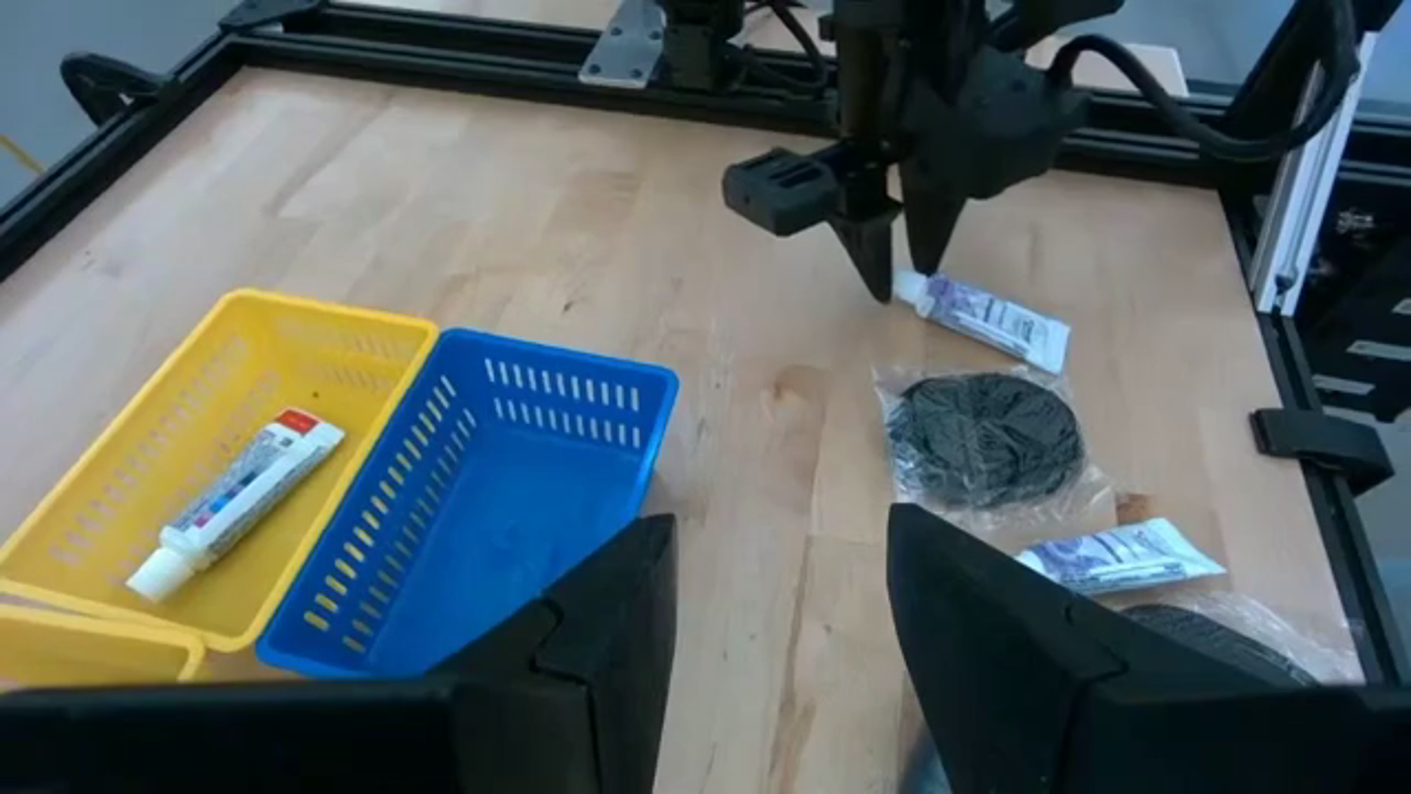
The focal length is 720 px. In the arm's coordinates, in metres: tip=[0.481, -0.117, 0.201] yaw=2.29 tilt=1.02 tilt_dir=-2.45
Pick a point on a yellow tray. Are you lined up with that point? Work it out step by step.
Yellow tray: at (281, 351)
Going straight down, the gripper lands at: (717, 783)
Error right in the picture ≈ -0.219 m
Error up in the picture ≈ 0.186 m
Picture right, in the arm's axes = (cos(yaw), sin(yaw)) = (cos(2.29), sin(2.29)) = (-0.659, 0.752)
Picture up, in the arm's axes = (-sin(yaw), cos(yaw)) = (-0.752, -0.659)
Move = error right × picture right + error up × picture up = -0.219 × (-0.659, 0.752) + 0.186 × (-0.752, -0.659) = (0.004, -0.287) m
Target = tip + move = (0.481, -0.117) + (0.004, -0.287) = (0.485, -0.404) m
Length of the move = √(0.004² + (-0.287)²) = 0.287 m
Lined up (within 0.02 m)? 0.287 ≥ 0.02, so no
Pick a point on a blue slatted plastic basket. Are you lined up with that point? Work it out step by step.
Blue slatted plastic basket: at (497, 488)
Going straight down, the gripper lands at: (717, 783)
Error right in the picture ≈ -0.103 m
Error up in the picture ≈ 0.122 m
Picture right, in the arm's axes = (cos(yaw), sin(yaw)) = (cos(2.29), sin(2.29)) = (-0.659, 0.752)
Picture up, in the arm's axes = (-sin(yaw), cos(yaw)) = (-0.752, -0.659)
Move = error right × picture right + error up × picture up = -0.103 × (-0.659, 0.752) + 0.122 × (-0.752, -0.659) = (-0.024, -0.158) m
Target = tip + move = (0.481, -0.117) + (-0.024, -0.158) = (0.457, -0.275) m
Length of the move = √((-0.024)² + (-0.158)²) = 0.160 m
Lined up (within 0.02 m)? 0.160 ≥ 0.02, so no
